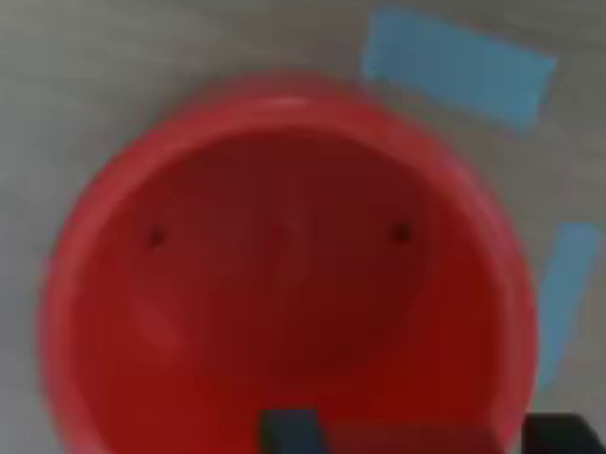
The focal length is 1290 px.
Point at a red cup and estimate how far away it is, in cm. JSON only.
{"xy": [284, 249], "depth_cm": 31.4}
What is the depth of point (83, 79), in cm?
31.9
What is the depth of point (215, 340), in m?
0.32
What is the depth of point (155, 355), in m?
0.31
